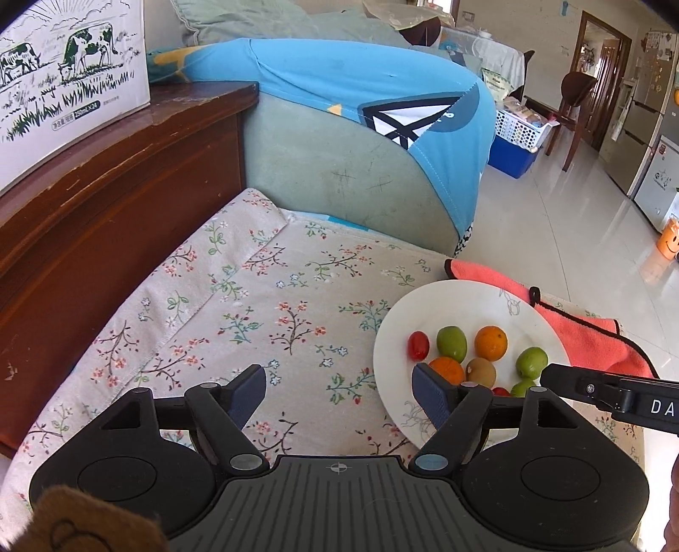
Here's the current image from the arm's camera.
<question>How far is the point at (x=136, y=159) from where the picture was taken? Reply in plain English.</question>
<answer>In this image, the depth of the point at (x=136, y=159) is roughly 0.213 metres.</answer>
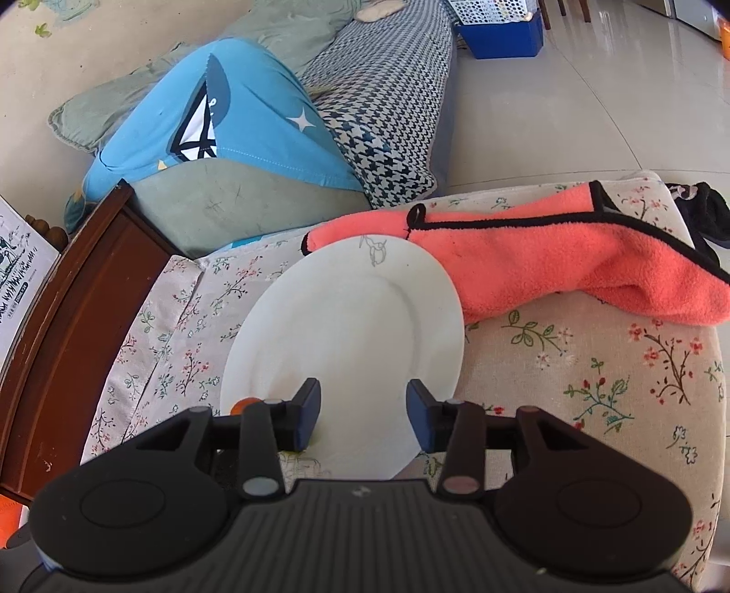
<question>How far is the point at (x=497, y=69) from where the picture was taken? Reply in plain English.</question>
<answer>In this image, the depth of the point at (x=497, y=69) is roughly 1.131 metres.</answer>
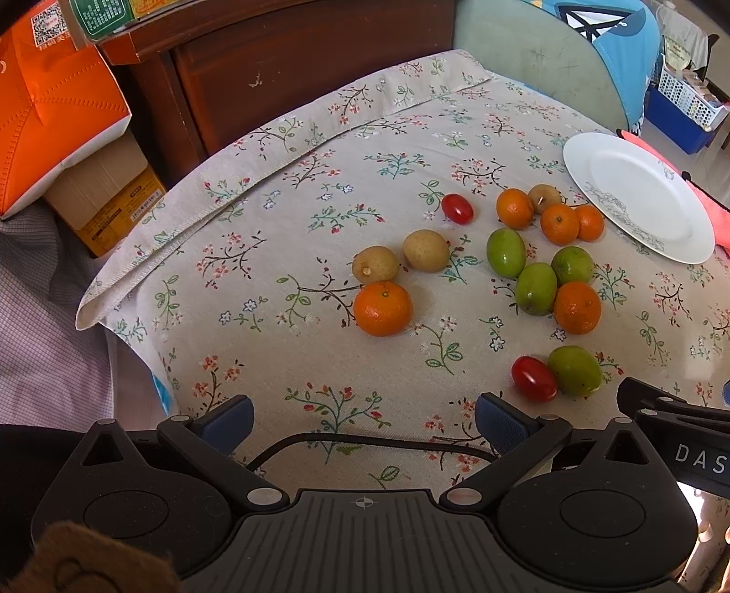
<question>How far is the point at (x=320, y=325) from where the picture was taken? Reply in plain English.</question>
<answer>In this image, the depth of the point at (x=320, y=325) is roughly 0.213 metres.</answer>
